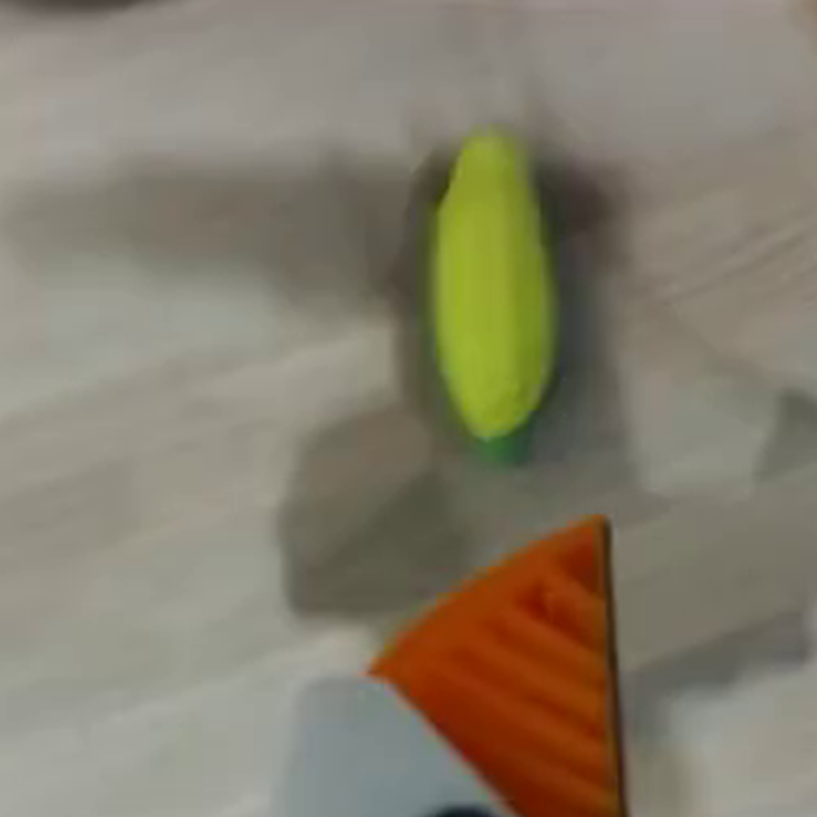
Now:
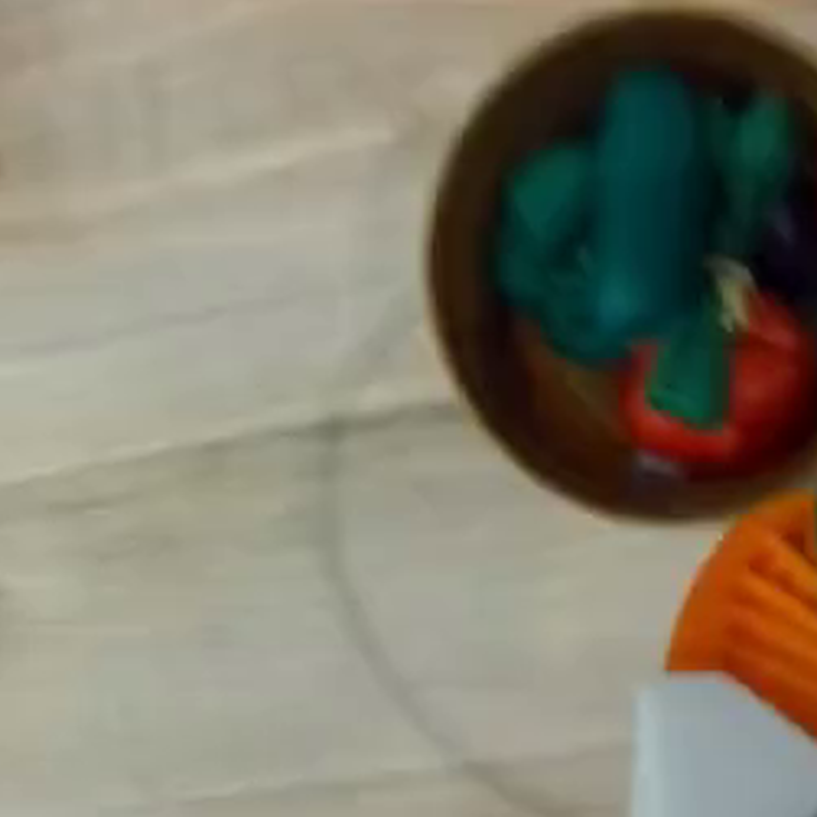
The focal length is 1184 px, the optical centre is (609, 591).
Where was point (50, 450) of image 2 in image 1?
out of view
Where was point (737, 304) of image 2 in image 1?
out of view
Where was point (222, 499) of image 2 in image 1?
out of view
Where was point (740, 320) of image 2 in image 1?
out of view
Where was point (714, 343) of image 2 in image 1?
out of view
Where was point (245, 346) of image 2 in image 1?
out of view
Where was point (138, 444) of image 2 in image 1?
out of view
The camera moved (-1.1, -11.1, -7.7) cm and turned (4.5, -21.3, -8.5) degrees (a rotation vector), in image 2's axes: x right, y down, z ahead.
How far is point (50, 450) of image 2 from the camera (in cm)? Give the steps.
Match in image 1: out of view, so can't triangulate
Estimated depth ~ 48.3 cm
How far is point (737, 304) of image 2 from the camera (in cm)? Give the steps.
Match in image 1: out of view, so can't triangulate
Estimated depth ~ 36.1 cm
